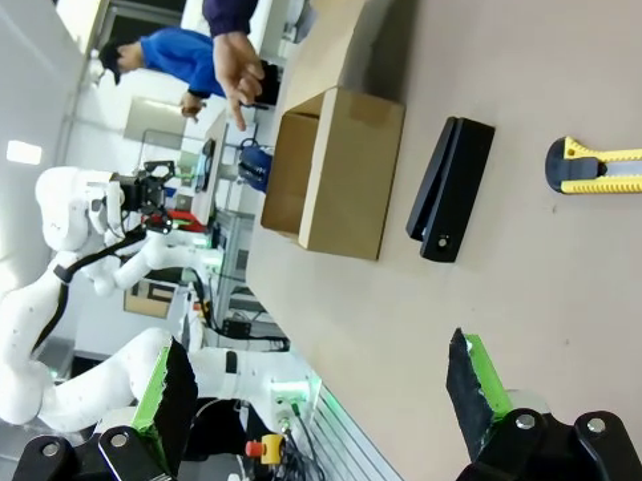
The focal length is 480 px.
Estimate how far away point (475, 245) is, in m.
0.38
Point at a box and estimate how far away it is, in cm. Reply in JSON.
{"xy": [339, 134], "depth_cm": 51.6}
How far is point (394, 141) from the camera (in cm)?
53.6
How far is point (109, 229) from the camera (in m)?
0.89
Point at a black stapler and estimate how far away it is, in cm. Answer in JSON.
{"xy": [445, 201], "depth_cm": 39.0}
